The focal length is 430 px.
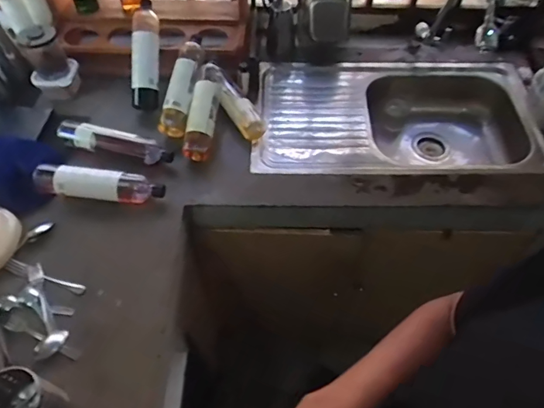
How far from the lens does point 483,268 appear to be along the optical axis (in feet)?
3.810

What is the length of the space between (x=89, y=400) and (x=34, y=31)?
862 mm

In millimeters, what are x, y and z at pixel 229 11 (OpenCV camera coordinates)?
(-117, -537, 1196)

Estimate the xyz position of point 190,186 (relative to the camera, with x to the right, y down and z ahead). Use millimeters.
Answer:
(-189, -41, 997)

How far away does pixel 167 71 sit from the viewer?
115.3 cm

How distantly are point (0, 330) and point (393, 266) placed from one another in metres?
0.907

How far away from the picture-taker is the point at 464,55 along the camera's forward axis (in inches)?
50.24

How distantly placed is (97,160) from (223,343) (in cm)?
84.2

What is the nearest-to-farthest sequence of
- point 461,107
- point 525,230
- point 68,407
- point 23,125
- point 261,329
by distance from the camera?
point 68,407 < point 525,230 < point 23,125 < point 461,107 < point 261,329

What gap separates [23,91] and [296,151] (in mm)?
802

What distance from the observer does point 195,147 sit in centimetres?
100.6

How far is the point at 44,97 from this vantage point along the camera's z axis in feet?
3.740

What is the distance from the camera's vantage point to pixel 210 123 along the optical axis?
1.038 meters

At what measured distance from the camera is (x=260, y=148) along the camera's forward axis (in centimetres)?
109.1

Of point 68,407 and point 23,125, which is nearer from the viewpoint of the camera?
point 68,407

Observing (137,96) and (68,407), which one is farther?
(137,96)

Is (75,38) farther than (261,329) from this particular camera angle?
No

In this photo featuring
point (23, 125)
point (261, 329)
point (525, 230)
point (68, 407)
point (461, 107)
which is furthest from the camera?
point (261, 329)

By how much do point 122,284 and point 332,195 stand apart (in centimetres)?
48.5

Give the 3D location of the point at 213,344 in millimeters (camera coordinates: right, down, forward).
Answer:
(-211, 507, 1562)

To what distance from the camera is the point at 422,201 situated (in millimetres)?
960

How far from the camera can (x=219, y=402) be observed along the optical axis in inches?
65.09

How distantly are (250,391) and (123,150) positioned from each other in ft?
3.583
